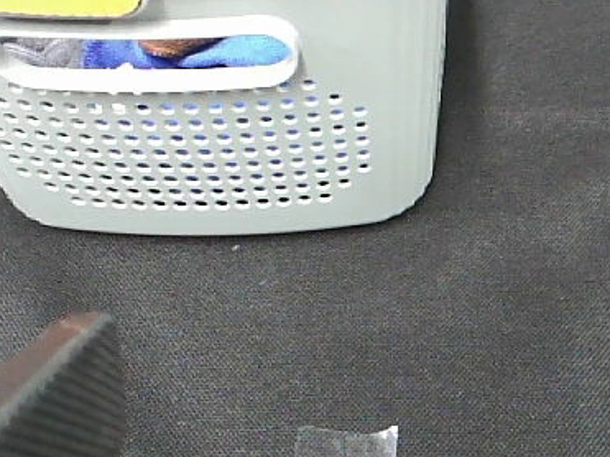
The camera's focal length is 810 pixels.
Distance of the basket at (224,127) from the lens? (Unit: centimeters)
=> Its depth is about 35.9 centimeters.
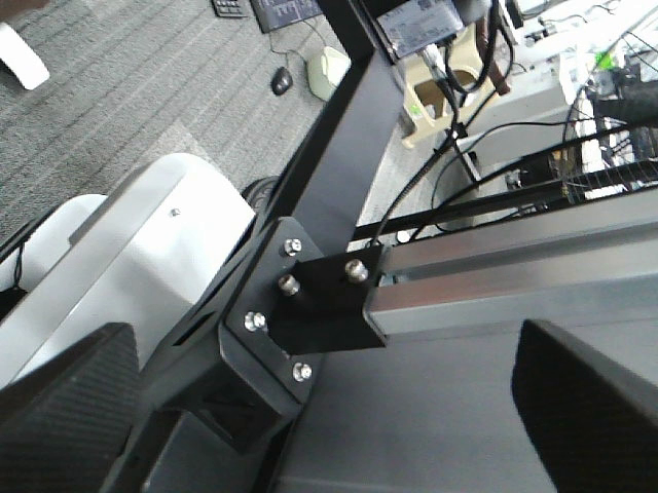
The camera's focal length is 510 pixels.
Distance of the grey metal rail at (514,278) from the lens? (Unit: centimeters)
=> Its depth is about 18.4 centimeters.
